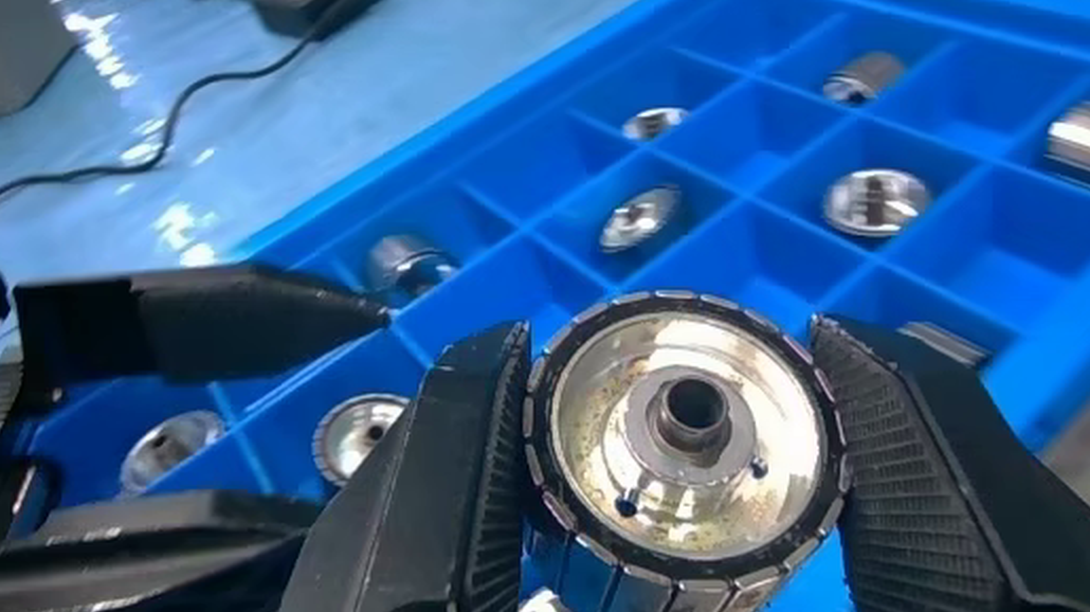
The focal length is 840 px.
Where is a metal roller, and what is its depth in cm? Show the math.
Pixel: (682, 430)
Edge pixels: (532, 477), (843, 460)
Span in the image = √((843 − 532)² + (477 − 460)²) = 311 px
Real span ≈ 3.4 cm
Distance from the camera = focal length × real span / span in the image = 840 × 3.4 / 311 = 9.2 cm
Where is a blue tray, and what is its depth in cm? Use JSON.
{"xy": [1048, 272], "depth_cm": 25.2}
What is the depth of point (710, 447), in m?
0.089
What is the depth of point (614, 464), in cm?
8.9
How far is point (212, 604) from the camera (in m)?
0.119
